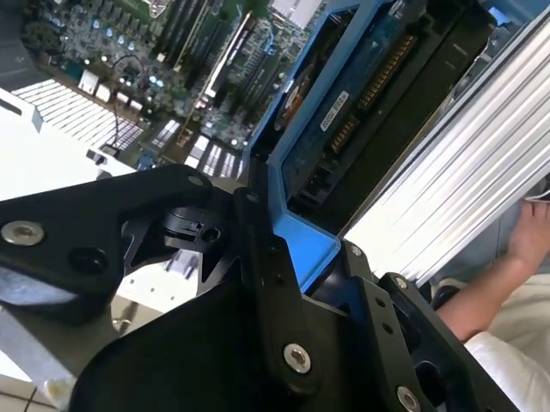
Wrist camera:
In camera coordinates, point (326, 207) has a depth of 0.13 m.
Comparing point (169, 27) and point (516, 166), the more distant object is point (516, 166).
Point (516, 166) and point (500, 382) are 0.39 m apart.
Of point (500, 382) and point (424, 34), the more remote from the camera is point (500, 382).
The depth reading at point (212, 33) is 0.39 m.
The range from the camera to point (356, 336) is 0.09 m.
